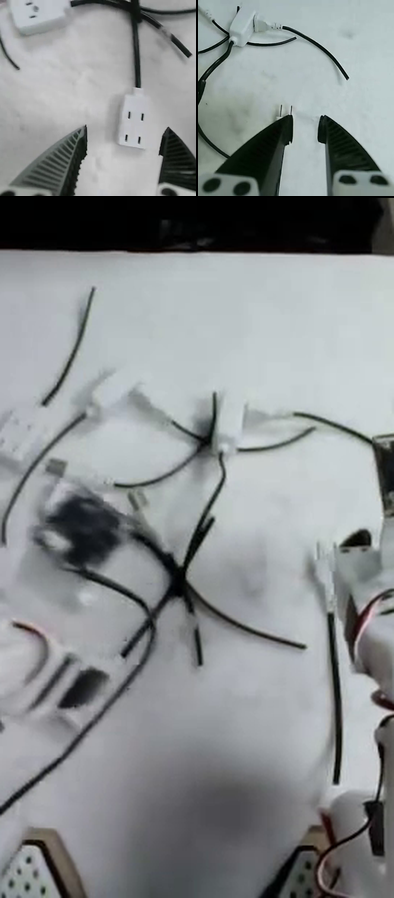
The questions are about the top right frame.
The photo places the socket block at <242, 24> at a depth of 24.9 cm.
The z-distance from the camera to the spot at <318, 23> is 29.4 cm.
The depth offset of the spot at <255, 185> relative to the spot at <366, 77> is -19.5 cm.
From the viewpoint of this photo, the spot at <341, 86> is 25.9 cm away.
